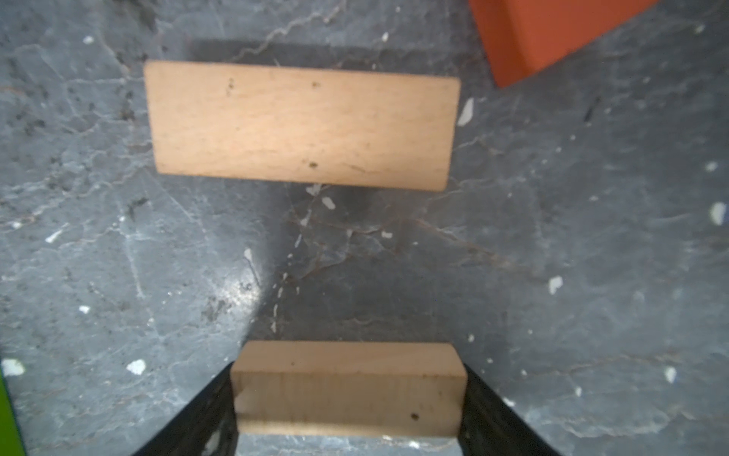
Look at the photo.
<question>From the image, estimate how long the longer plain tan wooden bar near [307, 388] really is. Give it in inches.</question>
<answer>2.8</answer>
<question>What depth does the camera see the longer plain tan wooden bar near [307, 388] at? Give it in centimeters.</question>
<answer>7.8</answer>
